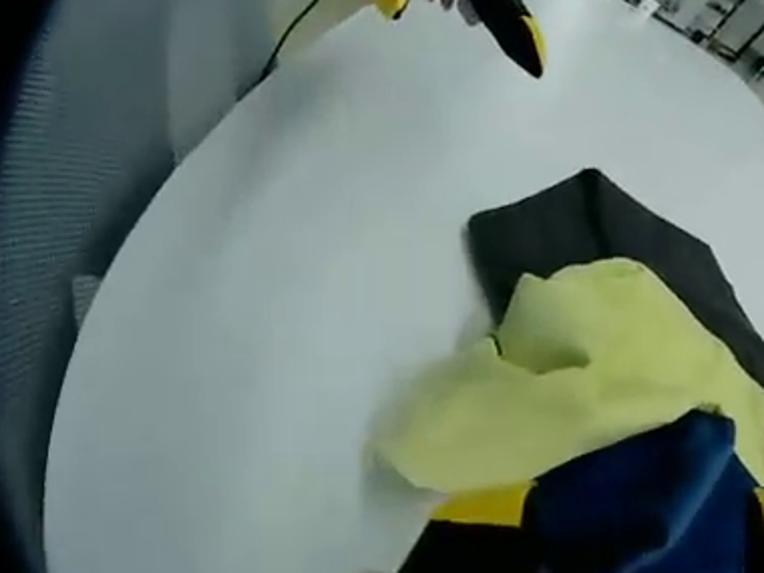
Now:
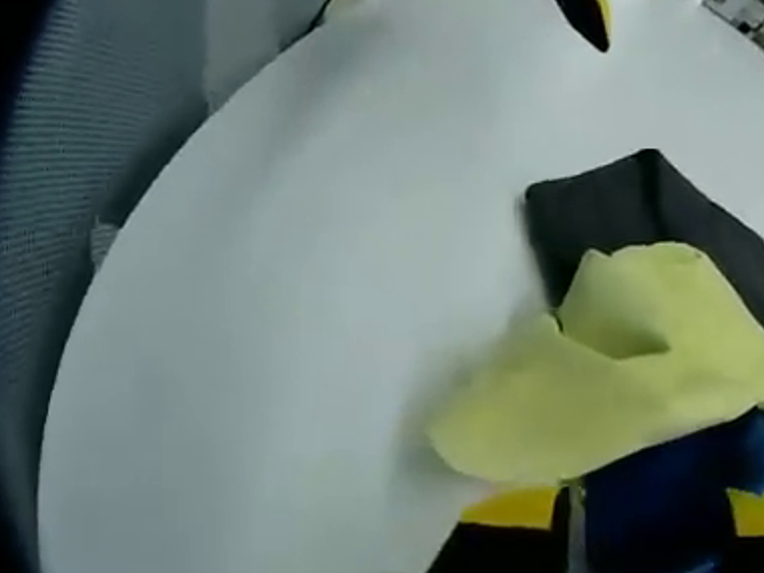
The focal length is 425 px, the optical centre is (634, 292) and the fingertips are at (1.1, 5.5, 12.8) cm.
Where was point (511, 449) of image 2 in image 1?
[460, 461]
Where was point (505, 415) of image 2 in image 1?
[452, 431]
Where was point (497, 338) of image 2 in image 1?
[445, 358]
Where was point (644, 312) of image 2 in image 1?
[581, 328]
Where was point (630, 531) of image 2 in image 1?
[577, 530]
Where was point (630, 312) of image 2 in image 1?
[566, 329]
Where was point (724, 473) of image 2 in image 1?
[663, 474]
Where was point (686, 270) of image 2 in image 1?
[627, 284]
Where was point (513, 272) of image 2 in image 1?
[459, 295]
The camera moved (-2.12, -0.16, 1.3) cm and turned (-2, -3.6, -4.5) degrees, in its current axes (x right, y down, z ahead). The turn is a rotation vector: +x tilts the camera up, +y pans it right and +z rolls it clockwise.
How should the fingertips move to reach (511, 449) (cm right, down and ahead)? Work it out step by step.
Same point in image 1: (460, 461)
Lens distortion: too large to triangulate
Estimated depth ~ 13.4 cm
Right of the camera ~ -4.2 cm
Down from the camera ~ 5.4 cm
Offset = (right, down, depth) - fingertips = (-4.2, 5.4, 13.4) - (1.1, 5.5, 12.8) = (-5.3, -0.1, 0.6) cm
Is that point where the fingertips would close? no
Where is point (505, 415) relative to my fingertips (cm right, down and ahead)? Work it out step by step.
Same point in image 1: (452, 431)
Lens distortion: too large to triangulate
Estimated depth ~ 13.3 cm
Right of the camera ~ -4.3 cm
Down from the camera ~ 4.1 cm
Offset = (right, down, depth) - fingertips = (-4.3, 4.1, 13.3) - (1.1, 5.5, 12.8) = (-5.4, -1.4, 0.5) cm
Is that point where the fingertips would close? no
